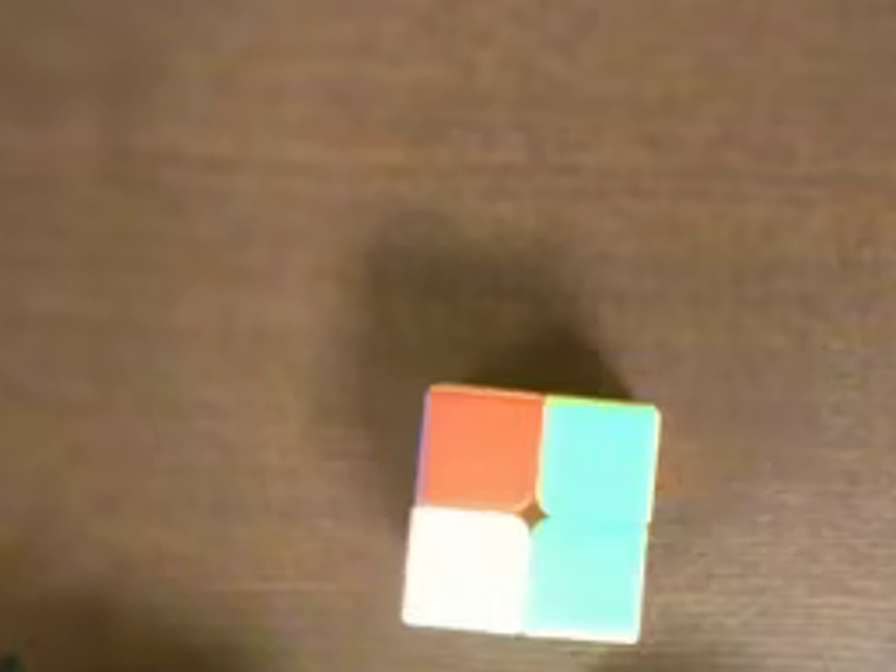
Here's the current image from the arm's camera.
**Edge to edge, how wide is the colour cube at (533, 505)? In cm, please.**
Probably around 4.9 centimetres.

